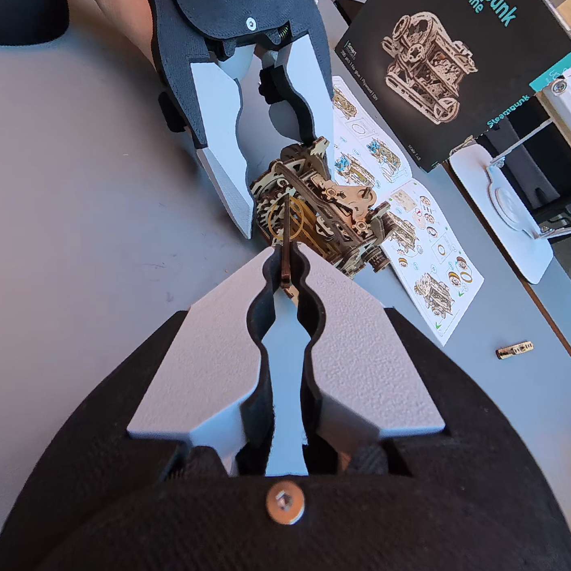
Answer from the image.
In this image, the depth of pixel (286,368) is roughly 215 millimeters.
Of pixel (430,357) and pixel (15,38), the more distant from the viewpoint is pixel (15,38).
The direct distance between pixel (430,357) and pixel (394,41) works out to 416 millimeters.
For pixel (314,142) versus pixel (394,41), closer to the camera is pixel (314,142).
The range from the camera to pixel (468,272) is 378 millimeters.
